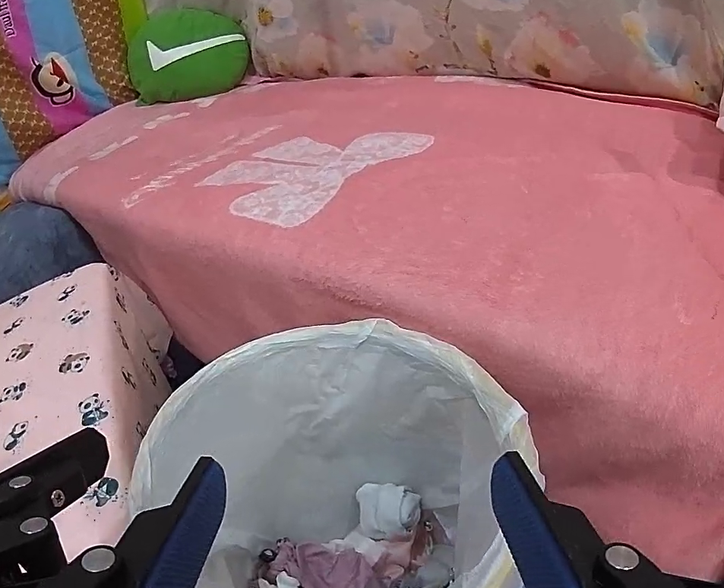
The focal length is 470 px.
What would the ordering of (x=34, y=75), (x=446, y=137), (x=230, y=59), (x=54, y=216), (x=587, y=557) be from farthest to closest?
1. (x=230, y=59)
2. (x=34, y=75)
3. (x=54, y=216)
4. (x=446, y=137)
5. (x=587, y=557)

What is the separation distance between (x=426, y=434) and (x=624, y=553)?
29.7 cm

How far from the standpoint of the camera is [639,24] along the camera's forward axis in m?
0.602

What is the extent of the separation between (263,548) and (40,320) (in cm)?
35.4

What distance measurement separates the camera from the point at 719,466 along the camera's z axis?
0.693 feet

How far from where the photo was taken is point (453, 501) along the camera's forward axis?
0.358 meters

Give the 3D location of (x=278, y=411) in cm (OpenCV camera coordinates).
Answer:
(-6.8, 9.5, 37.2)

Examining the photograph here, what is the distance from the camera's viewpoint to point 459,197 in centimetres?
44.4

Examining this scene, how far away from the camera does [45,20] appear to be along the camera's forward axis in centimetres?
84.2

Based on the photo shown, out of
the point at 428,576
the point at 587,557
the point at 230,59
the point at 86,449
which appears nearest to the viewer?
the point at 587,557

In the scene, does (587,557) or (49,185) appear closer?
(587,557)

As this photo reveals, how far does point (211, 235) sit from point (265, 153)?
8.44 inches

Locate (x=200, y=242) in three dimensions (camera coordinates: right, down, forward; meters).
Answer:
(-0.167, -0.056, 0.470)

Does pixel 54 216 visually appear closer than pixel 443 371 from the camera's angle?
No

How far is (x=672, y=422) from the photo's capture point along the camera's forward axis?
232mm

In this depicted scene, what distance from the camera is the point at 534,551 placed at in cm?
8.6

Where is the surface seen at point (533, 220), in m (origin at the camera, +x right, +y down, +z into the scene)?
(0.151, -0.067, 0.396)

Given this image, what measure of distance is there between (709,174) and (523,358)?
0.401 m

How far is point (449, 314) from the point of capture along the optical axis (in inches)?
12.65

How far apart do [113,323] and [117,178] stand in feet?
1.086

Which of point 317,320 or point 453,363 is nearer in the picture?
point 453,363

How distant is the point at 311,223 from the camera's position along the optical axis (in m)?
0.432

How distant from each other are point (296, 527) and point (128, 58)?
1.291 metres
